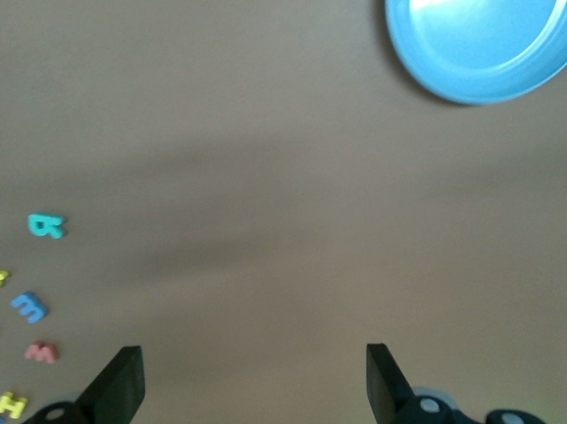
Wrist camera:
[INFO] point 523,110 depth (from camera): 39.1 cm
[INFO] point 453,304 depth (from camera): 46.6 cm
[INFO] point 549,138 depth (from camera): 40.0 cm
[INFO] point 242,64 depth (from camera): 37.4 cm
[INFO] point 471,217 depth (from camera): 42.9 cm
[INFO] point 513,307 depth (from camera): 46.9 cm
